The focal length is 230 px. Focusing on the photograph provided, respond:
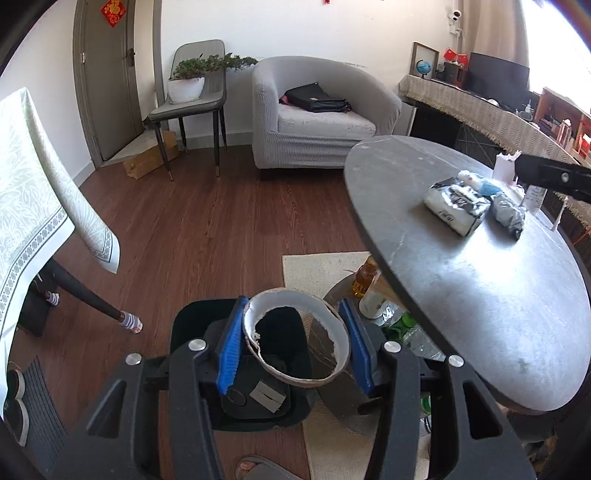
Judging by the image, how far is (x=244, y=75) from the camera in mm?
1125

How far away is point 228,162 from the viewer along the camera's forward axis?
1323 millimetres

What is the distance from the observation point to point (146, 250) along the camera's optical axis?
0.79 m

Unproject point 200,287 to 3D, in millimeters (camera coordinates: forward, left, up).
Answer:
(703, 310, -142)

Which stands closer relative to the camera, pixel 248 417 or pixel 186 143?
pixel 248 417

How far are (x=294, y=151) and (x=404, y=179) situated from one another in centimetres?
85.5

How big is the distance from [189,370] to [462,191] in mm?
237

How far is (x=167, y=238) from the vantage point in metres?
0.85

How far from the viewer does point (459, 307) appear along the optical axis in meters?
0.11

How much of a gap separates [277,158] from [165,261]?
0.67 meters

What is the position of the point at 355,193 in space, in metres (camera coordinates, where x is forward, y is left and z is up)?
(0.190, -0.054, 0.045)

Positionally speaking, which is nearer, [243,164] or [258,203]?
[258,203]

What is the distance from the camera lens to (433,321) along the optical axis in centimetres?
10.7

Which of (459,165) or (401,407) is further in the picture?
(459,165)

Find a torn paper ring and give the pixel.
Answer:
[295,338]

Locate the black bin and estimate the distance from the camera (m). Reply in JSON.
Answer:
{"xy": [243, 369], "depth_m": 0.525}

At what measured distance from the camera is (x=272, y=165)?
1.04 meters

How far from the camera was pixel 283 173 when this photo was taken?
1.25m

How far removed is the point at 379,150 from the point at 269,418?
23.71 inches
